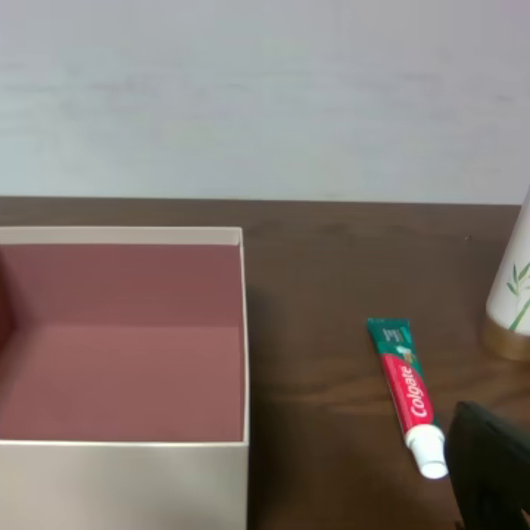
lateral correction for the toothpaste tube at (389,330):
right
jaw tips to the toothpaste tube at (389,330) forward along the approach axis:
24.5 cm
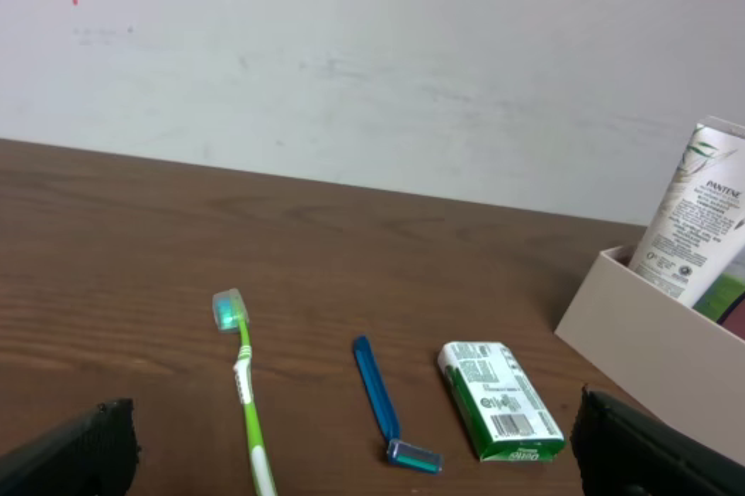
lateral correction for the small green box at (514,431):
right
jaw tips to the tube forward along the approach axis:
22.5 cm
